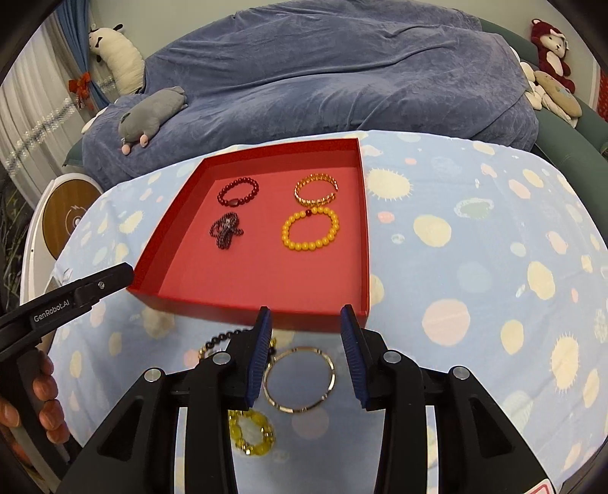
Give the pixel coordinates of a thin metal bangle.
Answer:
(300, 379)

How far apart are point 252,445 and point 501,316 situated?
0.253 m

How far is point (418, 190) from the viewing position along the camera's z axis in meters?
0.277

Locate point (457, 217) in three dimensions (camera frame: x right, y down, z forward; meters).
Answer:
(0.184, -0.046, 0.240)

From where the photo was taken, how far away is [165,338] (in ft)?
0.701

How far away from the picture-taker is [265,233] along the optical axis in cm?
27.5

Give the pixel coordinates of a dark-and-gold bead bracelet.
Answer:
(217, 340)

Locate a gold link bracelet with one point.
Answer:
[316,189]

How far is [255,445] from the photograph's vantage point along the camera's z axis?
0.144 metres

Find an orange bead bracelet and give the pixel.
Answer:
(310, 229)

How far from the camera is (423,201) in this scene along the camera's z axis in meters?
0.264

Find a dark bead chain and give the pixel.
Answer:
(226,230)

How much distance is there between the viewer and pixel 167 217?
263 mm

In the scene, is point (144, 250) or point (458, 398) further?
point (144, 250)

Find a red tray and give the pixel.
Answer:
(365, 236)

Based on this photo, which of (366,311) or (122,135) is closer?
(366,311)

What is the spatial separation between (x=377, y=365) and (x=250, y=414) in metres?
0.144

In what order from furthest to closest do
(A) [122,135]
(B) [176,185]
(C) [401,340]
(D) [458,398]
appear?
(A) [122,135], (B) [176,185], (C) [401,340], (D) [458,398]

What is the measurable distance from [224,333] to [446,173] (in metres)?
0.356

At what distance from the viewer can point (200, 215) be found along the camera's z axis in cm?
31.9

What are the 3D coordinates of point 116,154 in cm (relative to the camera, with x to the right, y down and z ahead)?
(-95.2, -51.1, 81.3)

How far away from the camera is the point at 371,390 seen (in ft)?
0.217

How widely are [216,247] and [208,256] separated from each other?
16 mm
